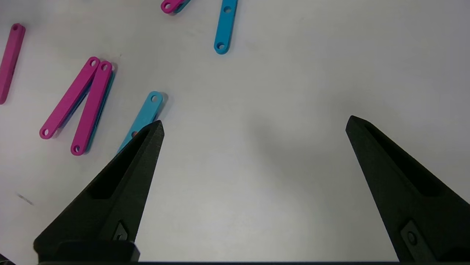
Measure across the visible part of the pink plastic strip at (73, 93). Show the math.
True span ≈ 12.8 cm
Edges: (43, 138), (98, 58)
Span in the image = √((98 - 43)² + (138 - 58)²) = 97 px
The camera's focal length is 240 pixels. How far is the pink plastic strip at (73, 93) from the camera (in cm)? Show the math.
Depth = focal length × true span / span in the image = 240 × 12.8 / 97 = 31.7 cm
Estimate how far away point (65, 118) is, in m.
0.321
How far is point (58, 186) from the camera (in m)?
0.310
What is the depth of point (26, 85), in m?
0.352
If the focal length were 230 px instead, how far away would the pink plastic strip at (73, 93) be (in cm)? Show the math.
Depth = focal length × true span / span in the image = 230 × 12.8 / 97 = 30.4 cm
